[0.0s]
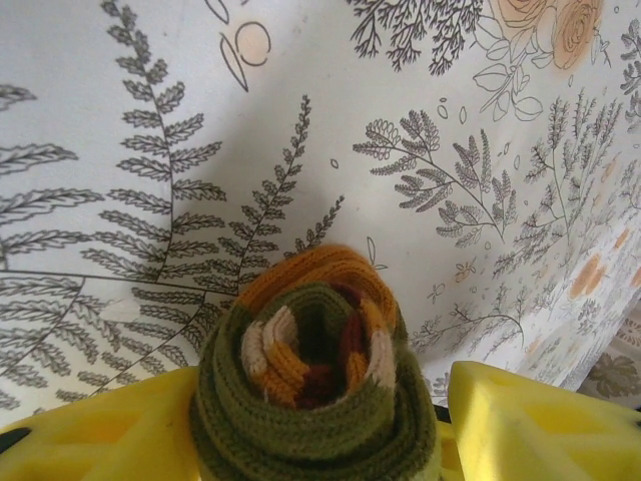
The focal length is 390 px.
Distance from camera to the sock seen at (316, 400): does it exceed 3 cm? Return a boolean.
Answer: true
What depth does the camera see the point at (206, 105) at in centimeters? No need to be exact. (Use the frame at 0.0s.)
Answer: I'd estimate 7 cm.
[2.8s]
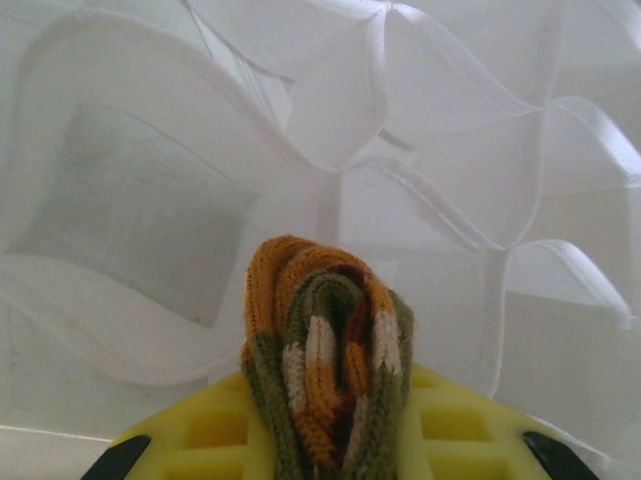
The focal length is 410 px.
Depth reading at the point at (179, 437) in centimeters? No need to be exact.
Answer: 6 cm from the camera.
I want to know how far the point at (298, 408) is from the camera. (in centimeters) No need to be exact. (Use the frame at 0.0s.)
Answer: Approximately 7 cm.
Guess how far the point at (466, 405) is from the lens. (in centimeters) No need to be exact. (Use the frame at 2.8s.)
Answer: Roughly 7 cm.
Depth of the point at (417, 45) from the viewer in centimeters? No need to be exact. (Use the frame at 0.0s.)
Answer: It's 10 cm away.
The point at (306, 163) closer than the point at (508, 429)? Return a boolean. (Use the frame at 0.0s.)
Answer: false
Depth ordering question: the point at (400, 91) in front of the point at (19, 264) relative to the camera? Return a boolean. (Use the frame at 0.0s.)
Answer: false
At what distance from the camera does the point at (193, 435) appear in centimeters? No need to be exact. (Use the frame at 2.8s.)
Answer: Looks like 7 cm.
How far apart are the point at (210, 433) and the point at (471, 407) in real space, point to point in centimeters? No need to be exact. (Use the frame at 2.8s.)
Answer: About 4 cm apart.
